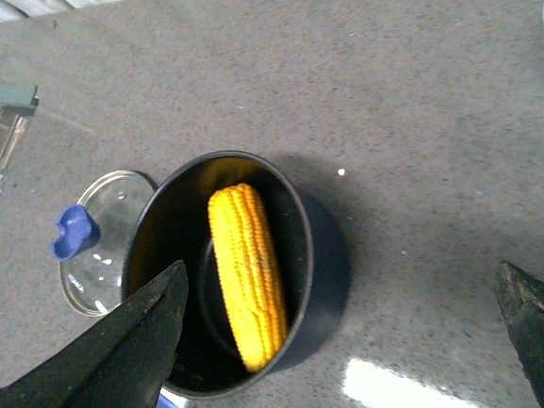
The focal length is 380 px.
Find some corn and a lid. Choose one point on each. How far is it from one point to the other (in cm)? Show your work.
Corn: at (243, 247), depth ≈ 30.5 cm
Lid: at (114, 201), depth ≈ 46.5 cm
Difference across the image ≈ 18.9 cm
Depth difference = 46.5 − 30.5 = 16.0 cm
Distance = √(difference across the image² + depth difference²) = √(18.9² + 16.0²) = 24.8 cm
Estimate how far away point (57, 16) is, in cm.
70.8
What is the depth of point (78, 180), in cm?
51.9
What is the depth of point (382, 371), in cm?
27.2
